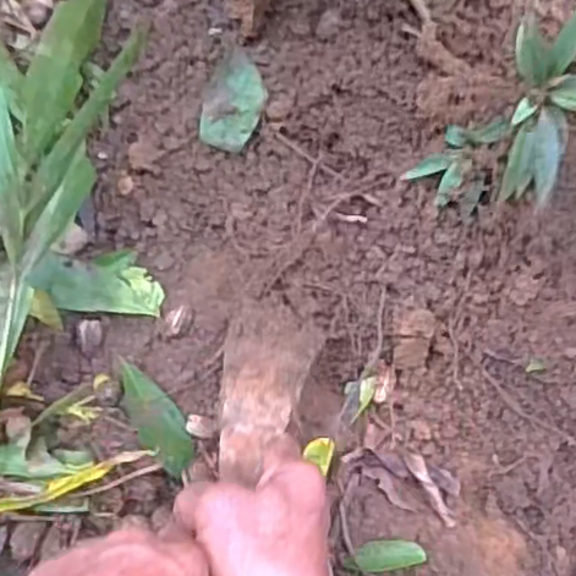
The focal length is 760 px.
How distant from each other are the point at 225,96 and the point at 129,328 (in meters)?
0.18

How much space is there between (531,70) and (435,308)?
172mm

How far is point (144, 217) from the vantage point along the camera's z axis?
23.33 inches

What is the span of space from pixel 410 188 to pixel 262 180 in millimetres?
119

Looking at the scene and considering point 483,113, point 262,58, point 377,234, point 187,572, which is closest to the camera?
point 187,572

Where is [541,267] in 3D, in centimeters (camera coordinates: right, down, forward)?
(16.7, -1.4, 50.1)

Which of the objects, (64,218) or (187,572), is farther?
(64,218)

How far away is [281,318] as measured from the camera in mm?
553

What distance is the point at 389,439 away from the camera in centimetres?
54.8

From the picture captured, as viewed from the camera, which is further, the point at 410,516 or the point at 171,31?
the point at 171,31

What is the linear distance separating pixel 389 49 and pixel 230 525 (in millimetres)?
357

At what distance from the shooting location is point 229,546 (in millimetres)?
354

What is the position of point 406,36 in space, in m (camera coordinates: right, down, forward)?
(0.083, -0.169, 0.555)

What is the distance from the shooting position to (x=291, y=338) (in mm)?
542

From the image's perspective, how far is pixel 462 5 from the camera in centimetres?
53.9

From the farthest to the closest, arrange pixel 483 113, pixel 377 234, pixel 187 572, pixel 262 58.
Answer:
pixel 262 58 > pixel 377 234 > pixel 483 113 > pixel 187 572

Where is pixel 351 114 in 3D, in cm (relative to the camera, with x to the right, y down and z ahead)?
(4.8, -12.3, 58.0)

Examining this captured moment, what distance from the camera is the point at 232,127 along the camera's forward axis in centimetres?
59.0

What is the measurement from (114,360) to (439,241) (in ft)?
0.82

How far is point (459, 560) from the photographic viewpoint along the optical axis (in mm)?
520

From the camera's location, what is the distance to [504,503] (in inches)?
21.16

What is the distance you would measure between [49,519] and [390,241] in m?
0.30

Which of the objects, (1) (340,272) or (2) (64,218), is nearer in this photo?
(2) (64,218)
